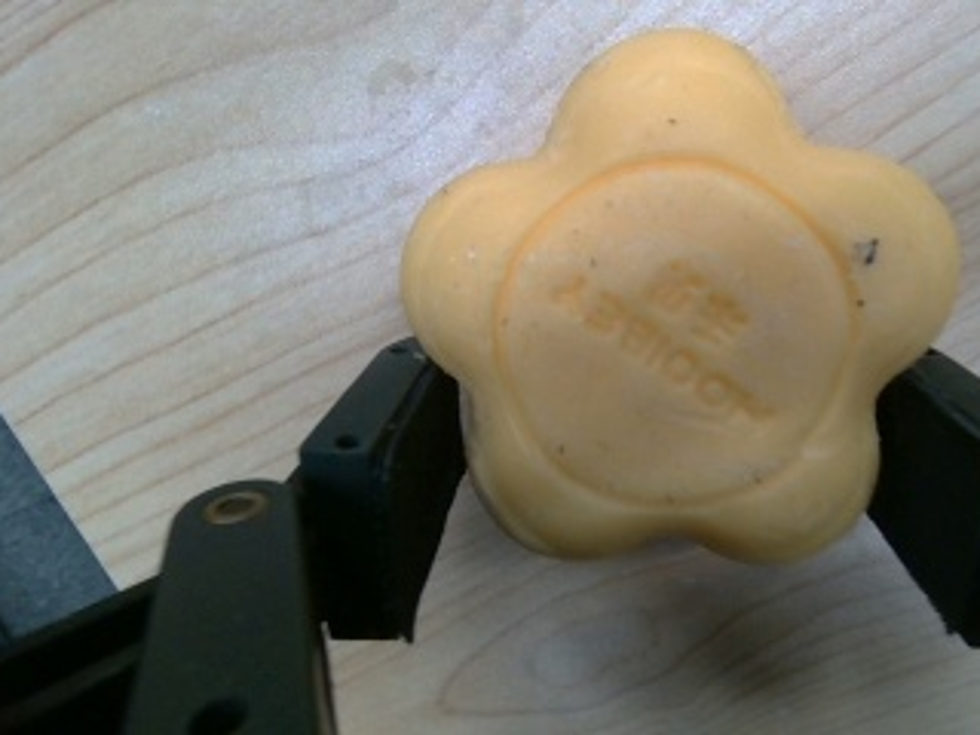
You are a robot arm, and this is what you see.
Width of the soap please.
5.6 centimetres
